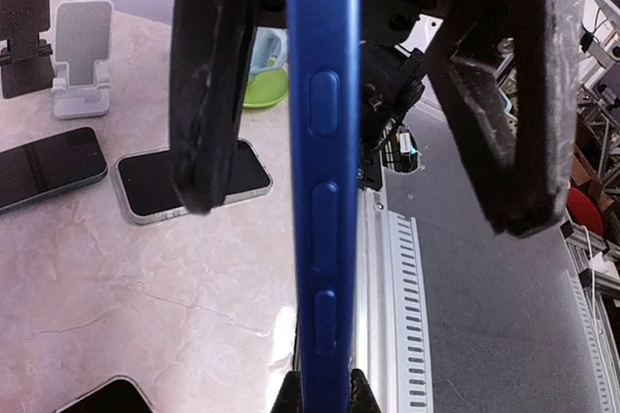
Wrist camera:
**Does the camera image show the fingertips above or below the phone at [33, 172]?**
The fingertips appear below the phone at [33, 172] in the camera image.

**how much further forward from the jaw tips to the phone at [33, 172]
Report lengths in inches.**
7.4 inches more.

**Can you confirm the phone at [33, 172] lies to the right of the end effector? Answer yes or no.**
No.

